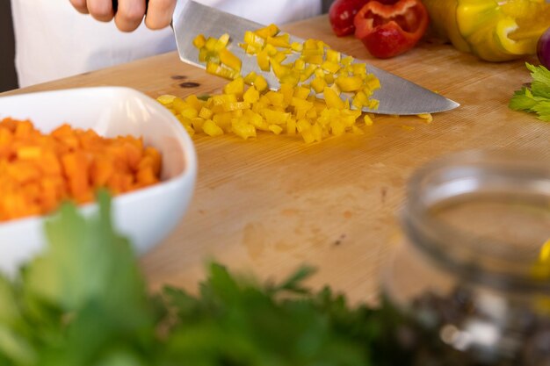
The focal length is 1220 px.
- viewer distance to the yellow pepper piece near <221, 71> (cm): 81.6
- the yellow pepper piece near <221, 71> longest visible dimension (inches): 0.9
